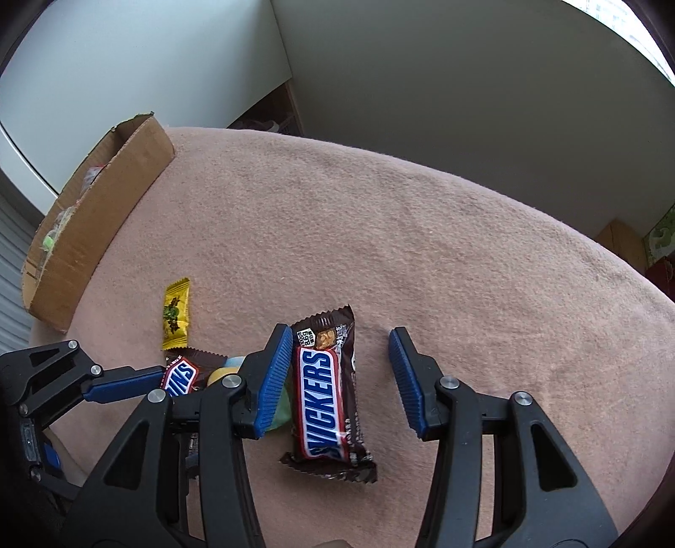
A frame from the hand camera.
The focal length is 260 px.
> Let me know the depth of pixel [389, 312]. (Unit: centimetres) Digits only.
13.1
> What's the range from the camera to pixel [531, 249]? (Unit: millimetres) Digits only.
131
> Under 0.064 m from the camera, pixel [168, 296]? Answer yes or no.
No
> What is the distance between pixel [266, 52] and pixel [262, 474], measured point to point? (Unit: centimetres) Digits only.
75.1
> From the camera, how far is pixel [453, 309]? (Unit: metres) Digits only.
0.125
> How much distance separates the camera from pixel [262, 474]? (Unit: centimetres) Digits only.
9.8
